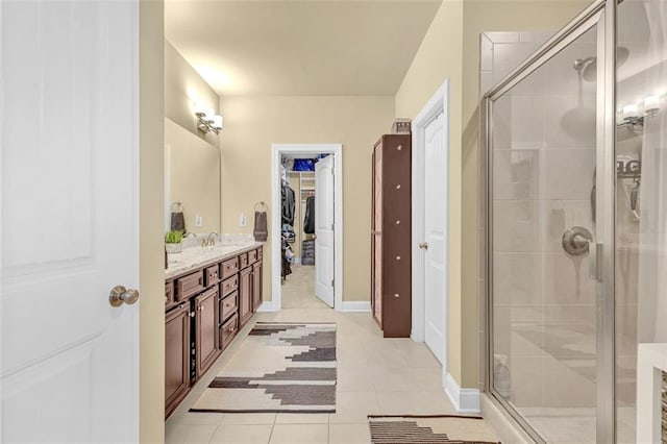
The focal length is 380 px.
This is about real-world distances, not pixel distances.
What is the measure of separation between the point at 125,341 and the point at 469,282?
5.97ft

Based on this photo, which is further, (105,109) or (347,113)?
(347,113)

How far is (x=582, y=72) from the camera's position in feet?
5.33

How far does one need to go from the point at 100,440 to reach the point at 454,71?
8.24 ft

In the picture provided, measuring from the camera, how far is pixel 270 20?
292 cm

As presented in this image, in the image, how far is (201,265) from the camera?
2.46 meters

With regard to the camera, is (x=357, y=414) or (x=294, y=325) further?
(x=294, y=325)

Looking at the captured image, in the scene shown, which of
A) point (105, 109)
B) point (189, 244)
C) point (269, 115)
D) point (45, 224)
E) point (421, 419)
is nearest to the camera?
point (45, 224)

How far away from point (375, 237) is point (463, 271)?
1.91m

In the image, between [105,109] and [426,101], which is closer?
[105,109]

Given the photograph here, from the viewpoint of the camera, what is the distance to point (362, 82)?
4.23 m

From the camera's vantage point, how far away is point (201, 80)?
13.4ft

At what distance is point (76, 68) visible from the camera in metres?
1.02

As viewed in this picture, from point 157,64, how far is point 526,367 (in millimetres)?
2268

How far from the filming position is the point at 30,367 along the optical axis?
880mm

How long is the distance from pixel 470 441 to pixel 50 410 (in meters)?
1.87

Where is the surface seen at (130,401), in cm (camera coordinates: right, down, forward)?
(-66, 58, 124)

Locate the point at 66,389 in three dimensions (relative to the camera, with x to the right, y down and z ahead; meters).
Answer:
(-0.69, 0.43, 0.99)

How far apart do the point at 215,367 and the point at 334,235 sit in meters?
2.28

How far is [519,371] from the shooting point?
205cm

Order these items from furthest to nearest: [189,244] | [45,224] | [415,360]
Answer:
[189,244], [415,360], [45,224]

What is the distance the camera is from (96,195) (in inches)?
43.1

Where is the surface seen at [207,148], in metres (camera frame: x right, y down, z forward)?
(-1.41, -0.83, 4.29)
